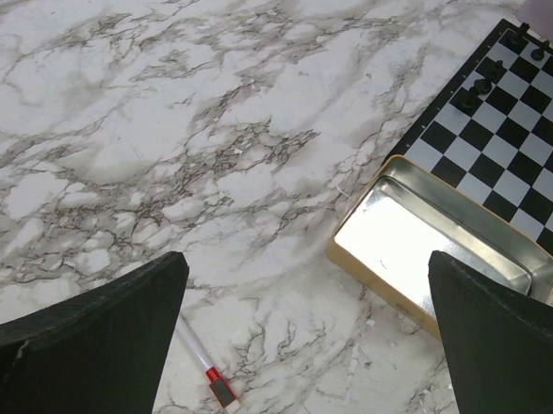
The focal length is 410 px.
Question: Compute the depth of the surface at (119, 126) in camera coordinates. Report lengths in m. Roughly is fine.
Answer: 0.46 m.

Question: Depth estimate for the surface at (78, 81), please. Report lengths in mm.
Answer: 480 mm.

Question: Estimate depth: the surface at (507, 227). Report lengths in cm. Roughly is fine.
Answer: 36 cm.

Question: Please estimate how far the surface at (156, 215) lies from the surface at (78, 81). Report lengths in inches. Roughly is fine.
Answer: 7 in.

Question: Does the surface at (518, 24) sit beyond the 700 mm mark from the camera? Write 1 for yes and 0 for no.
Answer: 0

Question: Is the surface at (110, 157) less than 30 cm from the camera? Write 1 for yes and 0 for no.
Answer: 0

